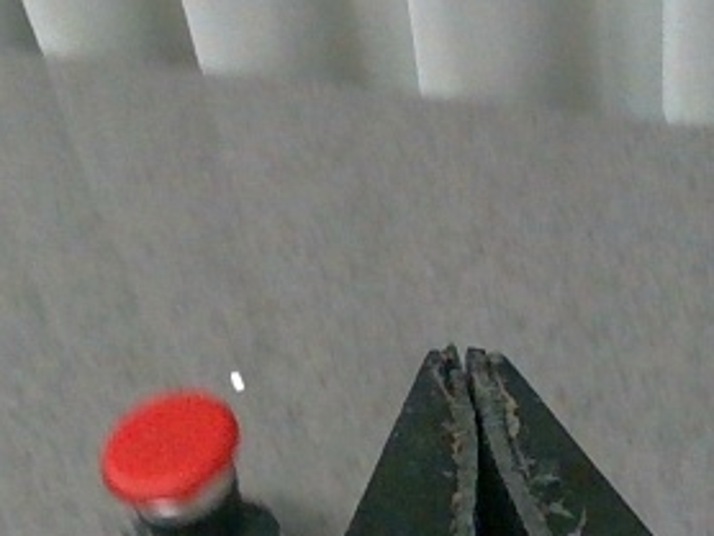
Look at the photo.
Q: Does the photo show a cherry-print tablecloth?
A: Nope.
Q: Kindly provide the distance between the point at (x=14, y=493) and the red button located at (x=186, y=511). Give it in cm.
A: 13.4
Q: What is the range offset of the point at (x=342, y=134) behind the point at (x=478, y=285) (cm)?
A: 11.9
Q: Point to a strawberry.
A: No strawberry visible.
